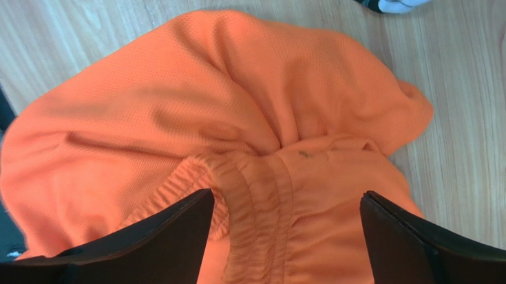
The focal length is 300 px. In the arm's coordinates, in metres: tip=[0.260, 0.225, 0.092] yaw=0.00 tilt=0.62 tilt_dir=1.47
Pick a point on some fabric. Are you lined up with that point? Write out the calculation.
Fabric: pixel (243, 106)
Going straight down, the gripper lands at: (281, 183)
Error right in the image ≈ -0.022 m
Error up in the image ≈ 0.042 m
Image right, in the arm's axes = (cos(yaw), sin(yaw)) = (cos(0.00), sin(0.00)) = (1.000, 0.000)
Image up, in the arm's axes = (-sin(yaw), cos(yaw)) = (0.000, 1.000)
Move = error right × image right + error up × image up = -0.022 × (1.000, 0.000) + 0.042 × (0.000, 1.000) = (-0.022, 0.042) m
Goal = tip + move = (0.260, 0.225) + (-0.022, 0.042) = (0.238, 0.267) m
Length of the move = √((-0.022)² + 0.042²) = 0.047 m
Lined up (within 0.02 m)? 0.047 ≥ 0.02, so no
